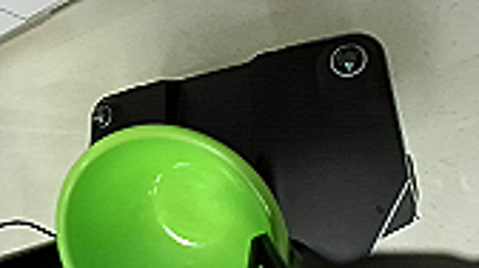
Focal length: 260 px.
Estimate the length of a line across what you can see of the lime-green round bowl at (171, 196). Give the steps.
True span ≈ 12.7 cm
Endpoints: (61, 196), (269, 196)
Span in pixels = 269 - 61 = 208 px
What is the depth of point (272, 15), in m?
0.77
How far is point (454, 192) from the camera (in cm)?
57.9
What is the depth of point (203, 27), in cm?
85.3
